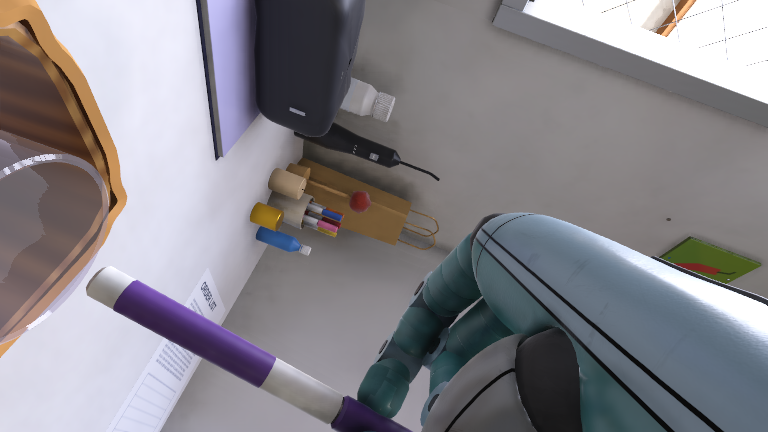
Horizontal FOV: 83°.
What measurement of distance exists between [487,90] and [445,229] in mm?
417

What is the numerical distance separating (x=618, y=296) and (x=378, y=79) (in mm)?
775

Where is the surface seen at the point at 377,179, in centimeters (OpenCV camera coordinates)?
(-1.5, -8.6, 101.8)

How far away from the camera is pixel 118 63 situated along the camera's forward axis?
33.4 centimetres

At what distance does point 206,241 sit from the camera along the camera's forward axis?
631 millimetres

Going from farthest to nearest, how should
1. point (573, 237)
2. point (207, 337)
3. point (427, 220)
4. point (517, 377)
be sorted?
point (427, 220), point (207, 337), point (573, 237), point (517, 377)

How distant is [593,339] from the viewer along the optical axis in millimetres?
75

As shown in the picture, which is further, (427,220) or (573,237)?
(427,220)

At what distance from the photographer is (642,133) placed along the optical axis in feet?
2.384

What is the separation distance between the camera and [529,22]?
0.634 m

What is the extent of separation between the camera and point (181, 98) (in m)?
0.434

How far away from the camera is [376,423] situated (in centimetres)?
16.7

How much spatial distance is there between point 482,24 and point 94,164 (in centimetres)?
61.0

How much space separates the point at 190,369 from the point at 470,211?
2.156ft

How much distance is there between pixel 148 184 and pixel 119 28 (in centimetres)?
16.0

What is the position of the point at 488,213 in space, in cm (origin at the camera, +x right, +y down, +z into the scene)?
(23.9, -0.6, 99.2)

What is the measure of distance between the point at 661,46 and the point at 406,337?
69.2cm

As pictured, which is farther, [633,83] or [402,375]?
[633,83]

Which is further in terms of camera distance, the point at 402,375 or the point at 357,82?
the point at 357,82

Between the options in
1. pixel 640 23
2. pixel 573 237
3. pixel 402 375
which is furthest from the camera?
pixel 640 23

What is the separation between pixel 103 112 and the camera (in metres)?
0.338

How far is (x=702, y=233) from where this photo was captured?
0.849 meters

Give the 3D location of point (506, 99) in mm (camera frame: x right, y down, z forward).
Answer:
(213, -203, 755)
